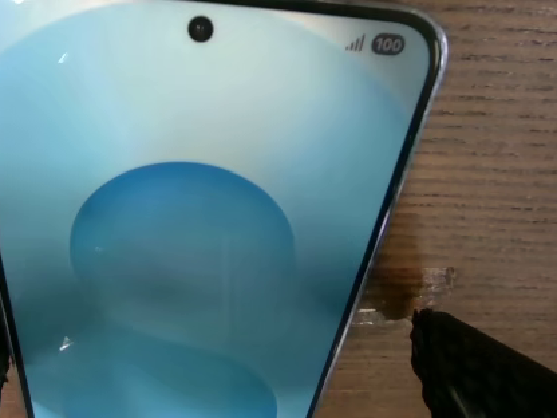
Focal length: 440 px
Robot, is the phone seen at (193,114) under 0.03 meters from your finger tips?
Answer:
No.
